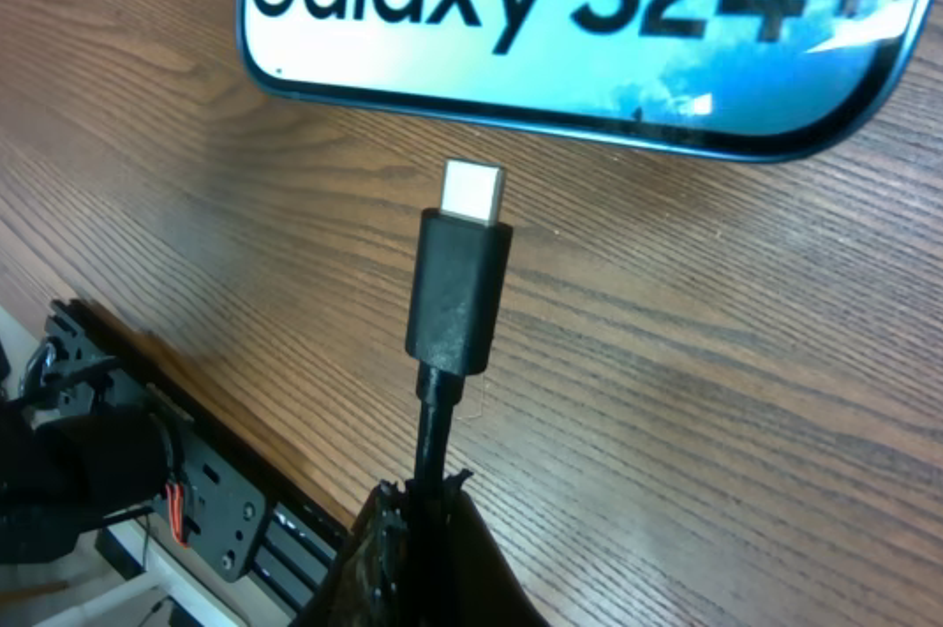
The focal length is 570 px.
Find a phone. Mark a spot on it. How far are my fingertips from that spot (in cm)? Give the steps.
Where the fingertips would meet: at (434, 517), depth ≈ 9.5 cm
Phone: at (720, 74), depth ≈ 5.1 cm
Forward = object depth - fingertip depth = 5.1 - 9.5 = -4.4 cm
Right of the fingertips ≈ 2.6 cm
Down from the fingertips ≈ -5.6 cm
Distance = sqrt(forward^2 + right^2 + down^2) = sqrt((-4.4)^2 + 2.6^2 + (-5.6)^2) = 7.6 cm
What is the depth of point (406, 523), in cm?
7.7
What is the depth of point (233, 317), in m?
0.372
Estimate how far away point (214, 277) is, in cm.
37.9
